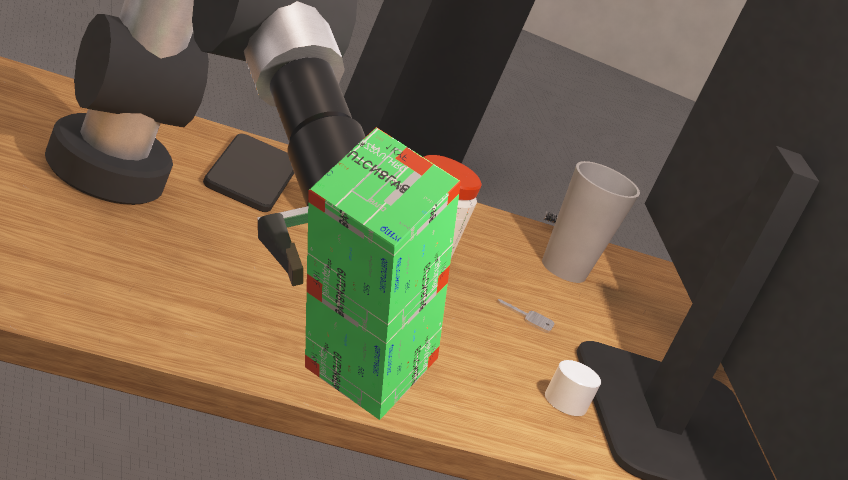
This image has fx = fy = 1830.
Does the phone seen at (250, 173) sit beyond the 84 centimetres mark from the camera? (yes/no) yes
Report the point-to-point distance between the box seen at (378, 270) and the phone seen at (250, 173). roughly 68 centimetres
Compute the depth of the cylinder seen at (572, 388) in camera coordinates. roughly 162 centimetres
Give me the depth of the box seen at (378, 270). roughly 113 centimetres
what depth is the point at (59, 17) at roughly 364 centimetres
